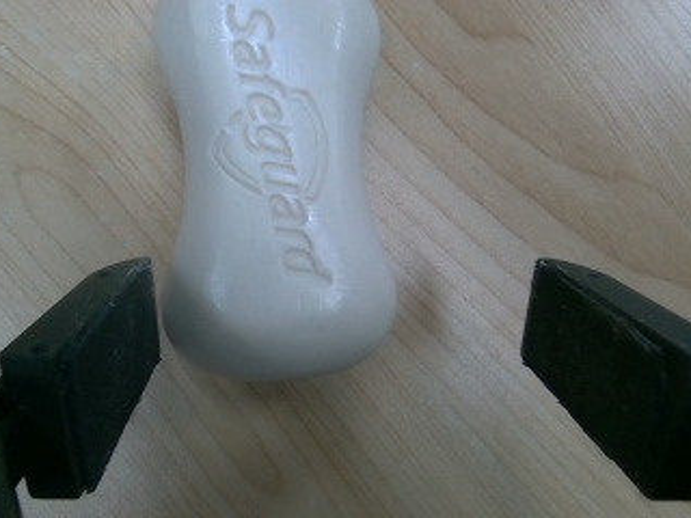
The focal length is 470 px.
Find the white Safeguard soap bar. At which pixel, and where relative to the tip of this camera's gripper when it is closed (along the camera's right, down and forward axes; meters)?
[279, 182], offset (-0.012, -0.021, -0.021)

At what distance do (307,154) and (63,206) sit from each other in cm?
6.6

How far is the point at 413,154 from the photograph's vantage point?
0.13 meters

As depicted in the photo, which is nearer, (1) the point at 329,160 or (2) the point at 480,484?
(1) the point at 329,160

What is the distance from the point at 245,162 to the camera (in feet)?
0.30

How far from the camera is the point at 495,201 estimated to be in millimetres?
132

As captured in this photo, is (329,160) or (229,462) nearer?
(329,160)

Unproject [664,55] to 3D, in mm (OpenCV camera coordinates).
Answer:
(92, -59, 144)

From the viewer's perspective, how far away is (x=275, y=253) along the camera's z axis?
91 millimetres

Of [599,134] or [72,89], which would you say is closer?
[72,89]

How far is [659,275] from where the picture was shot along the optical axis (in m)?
0.14

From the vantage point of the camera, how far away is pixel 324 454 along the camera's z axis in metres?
0.12

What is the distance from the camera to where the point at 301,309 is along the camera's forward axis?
3.63 inches

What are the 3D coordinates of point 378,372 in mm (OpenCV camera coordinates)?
(8, 30, 124)

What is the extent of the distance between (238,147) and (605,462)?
127mm

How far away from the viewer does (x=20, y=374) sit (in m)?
0.06

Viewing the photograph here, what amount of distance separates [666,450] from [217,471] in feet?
0.30
